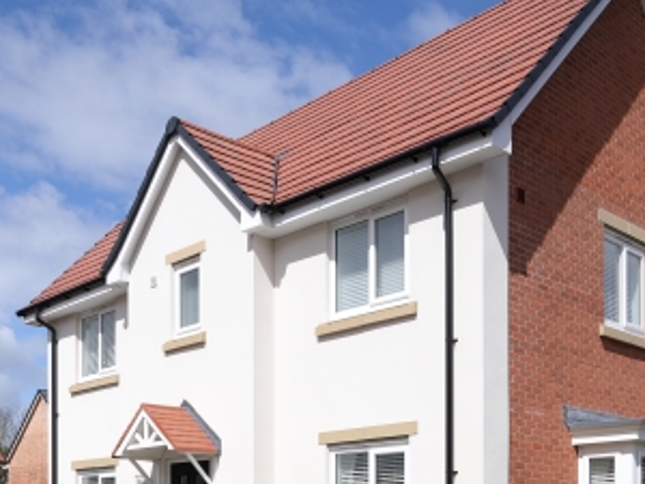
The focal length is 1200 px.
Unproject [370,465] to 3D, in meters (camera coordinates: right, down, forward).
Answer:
(0.61, 2.84, 15.27)

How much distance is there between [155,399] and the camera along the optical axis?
18848 millimetres

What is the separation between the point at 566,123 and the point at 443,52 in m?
2.94

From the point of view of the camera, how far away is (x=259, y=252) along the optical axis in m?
17.1

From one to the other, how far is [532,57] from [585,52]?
1583 millimetres

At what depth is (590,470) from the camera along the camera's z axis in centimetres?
1552

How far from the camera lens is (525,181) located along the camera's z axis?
1518 cm

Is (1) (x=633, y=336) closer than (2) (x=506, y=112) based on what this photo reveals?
No

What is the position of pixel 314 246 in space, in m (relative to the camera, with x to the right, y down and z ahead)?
(-0.11, 0.06, 16.63)

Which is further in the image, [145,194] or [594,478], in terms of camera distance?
[145,194]

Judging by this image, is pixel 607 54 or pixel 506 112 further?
pixel 607 54

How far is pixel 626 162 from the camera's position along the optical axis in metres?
17.7

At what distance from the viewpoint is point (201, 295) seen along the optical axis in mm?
18029

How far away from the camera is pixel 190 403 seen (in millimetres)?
18019

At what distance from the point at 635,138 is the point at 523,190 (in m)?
3.61

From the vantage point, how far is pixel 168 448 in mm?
16982

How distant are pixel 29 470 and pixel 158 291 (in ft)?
115

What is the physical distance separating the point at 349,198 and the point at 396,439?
10.3 feet

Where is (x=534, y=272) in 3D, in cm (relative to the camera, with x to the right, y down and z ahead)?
(265, 38, 1519)

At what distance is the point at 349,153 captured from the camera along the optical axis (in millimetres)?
16644

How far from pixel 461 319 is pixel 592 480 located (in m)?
3.01
